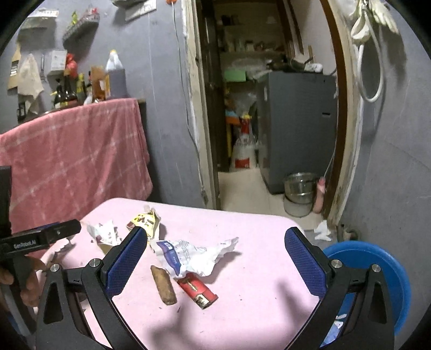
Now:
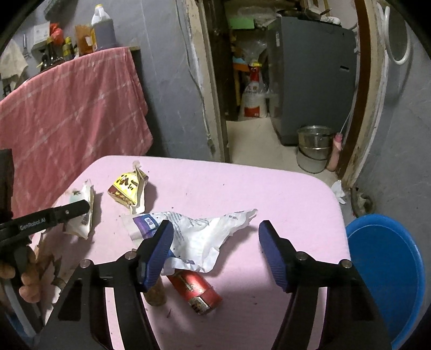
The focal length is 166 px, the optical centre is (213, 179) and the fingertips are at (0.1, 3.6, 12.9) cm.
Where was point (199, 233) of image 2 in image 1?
[200, 255]
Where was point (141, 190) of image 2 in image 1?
[156, 227]
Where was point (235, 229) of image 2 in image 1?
[224, 250]
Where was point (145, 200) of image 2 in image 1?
[159, 235]
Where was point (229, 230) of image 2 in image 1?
[220, 251]
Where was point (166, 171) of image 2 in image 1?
[173, 214]
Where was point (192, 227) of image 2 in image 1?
[196, 251]
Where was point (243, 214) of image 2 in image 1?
[229, 240]
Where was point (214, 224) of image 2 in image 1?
[210, 250]
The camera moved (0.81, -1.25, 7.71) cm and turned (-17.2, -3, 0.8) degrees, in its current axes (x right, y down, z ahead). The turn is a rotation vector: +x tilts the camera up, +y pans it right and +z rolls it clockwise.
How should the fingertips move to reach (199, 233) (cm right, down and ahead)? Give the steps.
Match in image 1: (200, 255)
Lens distortion: too large to triangulate
Depth: about 12.7 cm
Right of the camera: about -1.1 cm
Down from the camera: about 4.3 cm
Offset = (right, down, depth) - fingertips = (-1.1, 4.3, 12.7) - (0.1, 3.6, 12.9) = (-1.2, 0.7, -0.2) cm
Is that point where the fingertips would close? yes
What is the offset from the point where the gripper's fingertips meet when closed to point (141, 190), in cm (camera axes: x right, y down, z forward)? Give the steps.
Match in image 1: (156, 227)
Lens distortion: small
Corrected for the turn = (156, 227) rotated by (17.2, 3, -0.8) degrees = (168, 176)
Disparity in x = 168 - 141 = 27 px
Pixels from centre = 168 - 213 = -45 px
Depth = (focal length * move right - pixels from centre * move ahead) / disparity = (166 * 0.81 - (-45) * 7.71) / 27 = (134.46 - (-346.95)) / 27 = 481.41 / 27 = 17.8 cm
Right of the camera: about -8.3 cm
Down from the camera: about 1.3 cm
Offset = (right, down, depth) - fingertips = (-8.3, 1.3, 17.8) - (0.1, 3.6, 12.9) = (-8.4, -2.3, 4.9) cm
Is that point where the fingertips would close? no
